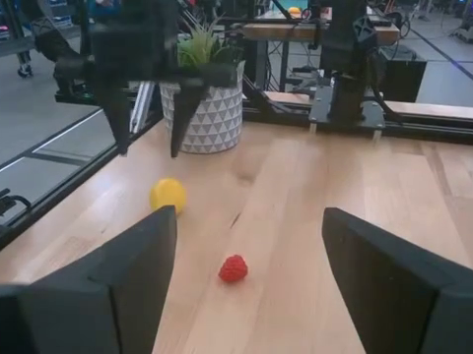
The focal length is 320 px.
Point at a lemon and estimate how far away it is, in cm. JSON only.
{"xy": [168, 193], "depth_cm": 36.5}
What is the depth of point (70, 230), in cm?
37.1
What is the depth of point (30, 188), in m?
1.927
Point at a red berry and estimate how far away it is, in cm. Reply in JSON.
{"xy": [234, 270], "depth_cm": 29.5}
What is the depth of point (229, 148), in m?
0.530
